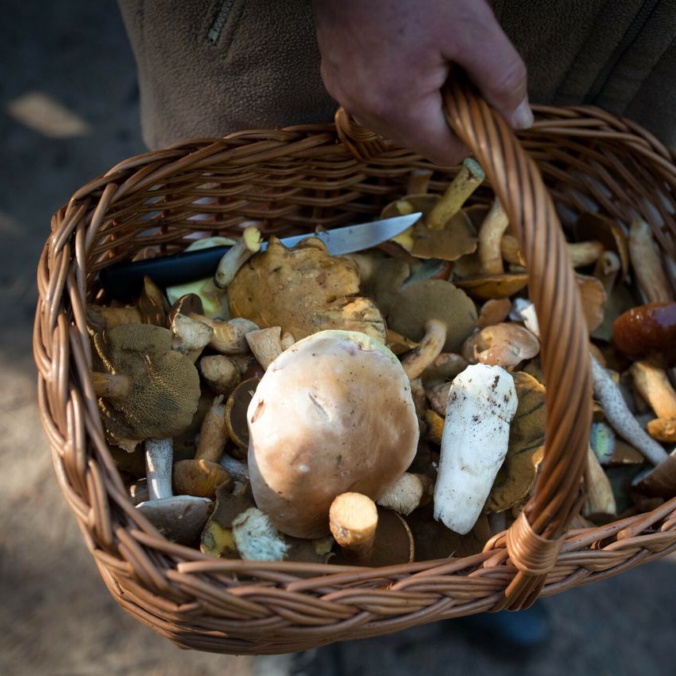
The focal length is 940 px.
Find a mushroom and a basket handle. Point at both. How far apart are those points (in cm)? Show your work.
Mushroom: pixel (328, 427), depth ≈ 49.5 cm
Basket handle: pixel (552, 320), depth ≈ 43.5 cm
Difference across the image ≈ 11.8 cm
Depth difference = 49.5 − 43.5 = 6.0 cm
Total distance = √(difference across the image² + depth difference²) = √(11.8² + 6.0²) = 13.2 cm
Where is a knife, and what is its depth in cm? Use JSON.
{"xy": [210, 257], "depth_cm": 61.7}
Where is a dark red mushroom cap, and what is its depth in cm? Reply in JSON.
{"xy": [660, 332], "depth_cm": 60.8}
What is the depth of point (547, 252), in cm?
43.7
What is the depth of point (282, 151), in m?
0.608
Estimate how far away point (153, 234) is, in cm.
64.2
